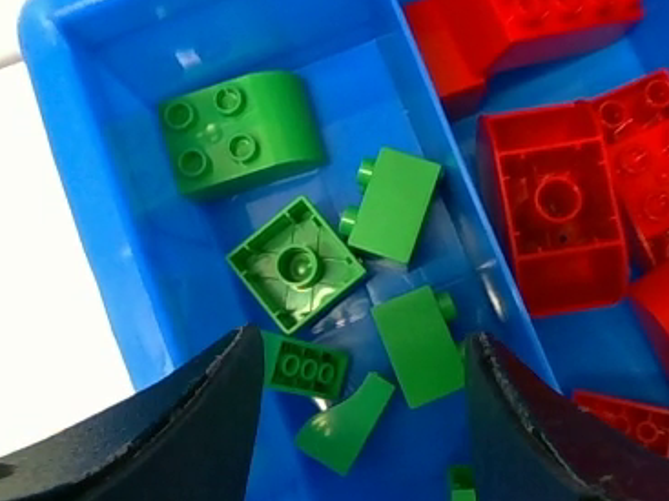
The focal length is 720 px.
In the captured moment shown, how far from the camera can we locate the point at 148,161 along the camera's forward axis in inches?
8.15

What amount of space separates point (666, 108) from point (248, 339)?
0.160 m

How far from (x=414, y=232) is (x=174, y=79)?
88mm

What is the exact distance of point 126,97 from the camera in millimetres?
212

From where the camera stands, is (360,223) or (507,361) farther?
(360,223)

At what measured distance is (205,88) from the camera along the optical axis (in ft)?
0.778

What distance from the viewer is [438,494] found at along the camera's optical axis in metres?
0.230

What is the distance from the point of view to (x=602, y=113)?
217 mm

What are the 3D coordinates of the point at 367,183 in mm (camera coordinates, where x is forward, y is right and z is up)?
(217, 10, 20)

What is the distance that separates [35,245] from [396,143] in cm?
13.3

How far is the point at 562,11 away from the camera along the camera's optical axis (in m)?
0.204

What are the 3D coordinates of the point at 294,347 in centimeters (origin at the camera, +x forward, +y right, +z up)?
(22.1, -1.2, -3.0)

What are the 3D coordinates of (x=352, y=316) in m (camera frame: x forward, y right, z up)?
(0.237, 0.006, -0.022)

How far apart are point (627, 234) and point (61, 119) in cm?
16.7

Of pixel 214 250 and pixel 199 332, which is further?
pixel 214 250

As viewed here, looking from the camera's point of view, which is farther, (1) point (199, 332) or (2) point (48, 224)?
(2) point (48, 224)

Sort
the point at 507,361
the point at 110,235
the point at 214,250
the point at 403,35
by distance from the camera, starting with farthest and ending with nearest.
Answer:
the point at 214,250 → the point at 403,35 → the point at 110,235 → the point at 507,361

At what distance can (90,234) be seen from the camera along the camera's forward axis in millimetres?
171

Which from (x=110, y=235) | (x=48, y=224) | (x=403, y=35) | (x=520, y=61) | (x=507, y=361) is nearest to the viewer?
(x=507, y=361)

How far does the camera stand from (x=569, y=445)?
0.085 m

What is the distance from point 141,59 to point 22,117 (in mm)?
85

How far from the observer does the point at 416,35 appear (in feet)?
0.710

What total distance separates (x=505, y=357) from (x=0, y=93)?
225mm
